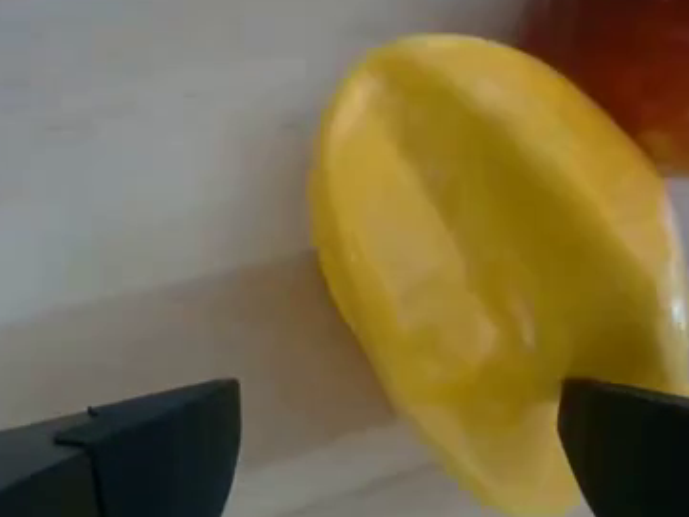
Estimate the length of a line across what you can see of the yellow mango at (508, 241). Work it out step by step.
Real span ≈ 6.4 cm
Endpoints: (376, 371), (621, 130)
Apparent span = √((621 - 376)² + (371 - 130)²) = 344 px
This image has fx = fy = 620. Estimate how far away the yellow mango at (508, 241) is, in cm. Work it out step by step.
Distance from the camera = focal length · real span / apparent span = 620 · 6.4 / 344 = 11.5 cm
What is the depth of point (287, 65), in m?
0.143
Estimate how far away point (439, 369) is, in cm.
11.6
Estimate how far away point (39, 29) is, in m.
0.126
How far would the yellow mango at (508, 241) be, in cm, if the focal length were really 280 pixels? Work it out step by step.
Distance from the camera = focal length · real span / apparent span = 280 · 6.4 / 344 = 5.2 cm
